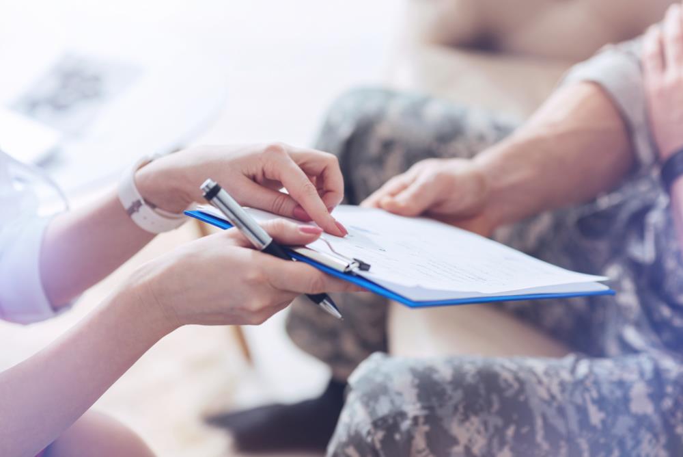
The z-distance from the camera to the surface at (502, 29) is 1278 millimetres.
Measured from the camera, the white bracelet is 810 millimetres away.
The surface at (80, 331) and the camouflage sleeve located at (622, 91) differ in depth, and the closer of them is the surface at (80, 331).
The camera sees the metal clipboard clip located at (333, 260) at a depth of 635 millimetres.
